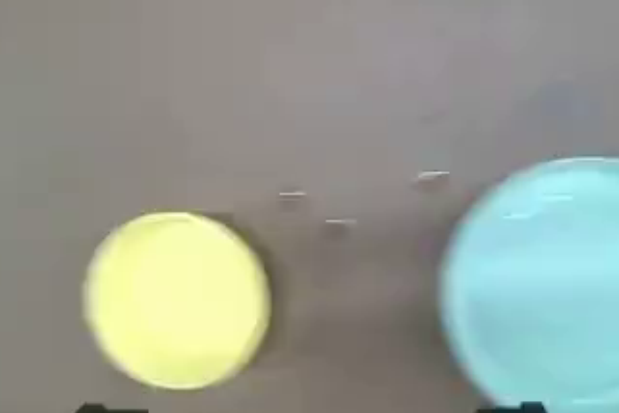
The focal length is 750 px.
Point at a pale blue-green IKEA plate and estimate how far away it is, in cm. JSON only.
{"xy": [591, 292], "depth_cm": 50.3}
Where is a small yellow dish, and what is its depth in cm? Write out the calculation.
Location: (174, 292)
Endpoints: (83, 301), (269, 301)
Apparent span = 269 - 83 = 186 px
Real span ≈ 12.2 cm
Depth = focal length × real span / apparent span = 750 × 12.2 / 186 = 49.2 cm
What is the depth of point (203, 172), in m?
0.528
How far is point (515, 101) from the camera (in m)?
0.503
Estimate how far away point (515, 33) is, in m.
0.499
